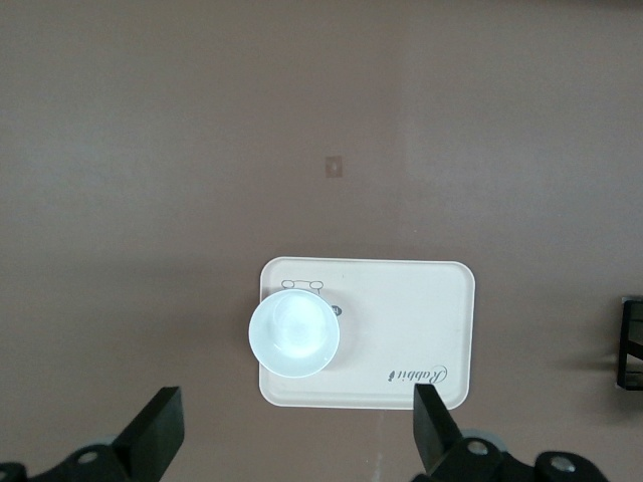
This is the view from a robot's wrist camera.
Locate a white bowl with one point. (293, 334)
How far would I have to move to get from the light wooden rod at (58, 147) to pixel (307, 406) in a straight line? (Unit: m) light wooden rod not found
